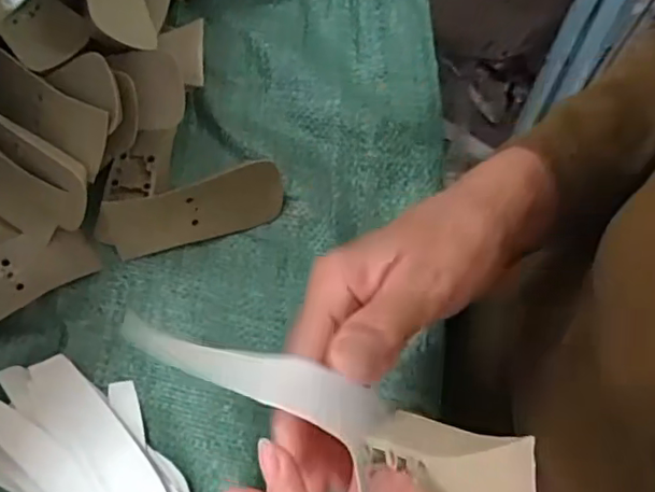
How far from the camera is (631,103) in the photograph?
34.0cm

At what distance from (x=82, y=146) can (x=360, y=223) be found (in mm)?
181

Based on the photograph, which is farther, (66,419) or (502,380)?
(502,380)

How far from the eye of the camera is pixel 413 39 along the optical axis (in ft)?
1.471

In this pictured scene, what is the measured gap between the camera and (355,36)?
1.473 ft

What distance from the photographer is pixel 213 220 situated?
0.386 meters

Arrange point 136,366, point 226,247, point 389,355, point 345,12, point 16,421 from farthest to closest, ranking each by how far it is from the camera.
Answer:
point 345,12
point 226,247
point 136,366
point 16,421
point 389,355

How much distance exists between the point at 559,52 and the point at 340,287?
811 mm

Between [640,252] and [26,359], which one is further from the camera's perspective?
[26,359]

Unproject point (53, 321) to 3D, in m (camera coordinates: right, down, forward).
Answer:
(-0.168, 0.046, 0.353)

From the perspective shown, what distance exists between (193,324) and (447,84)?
3.302 feet

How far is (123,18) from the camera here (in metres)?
0.356

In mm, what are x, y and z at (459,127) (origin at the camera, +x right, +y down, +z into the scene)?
(247, -232, 1293)

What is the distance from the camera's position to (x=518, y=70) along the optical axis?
130.9 centimetres

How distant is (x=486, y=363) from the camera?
0.406 meters

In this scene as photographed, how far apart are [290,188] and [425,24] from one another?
15.5 centimetres

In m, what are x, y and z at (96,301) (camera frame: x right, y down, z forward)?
(-0.144, 0.035, 0.363)

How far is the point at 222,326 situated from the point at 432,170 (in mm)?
172

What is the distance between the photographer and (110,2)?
356 millimetres

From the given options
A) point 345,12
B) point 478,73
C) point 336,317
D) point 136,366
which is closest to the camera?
point 336,317

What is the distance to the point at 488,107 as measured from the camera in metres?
1.287

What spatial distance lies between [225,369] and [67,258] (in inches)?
7.23

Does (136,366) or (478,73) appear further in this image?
(478,73)
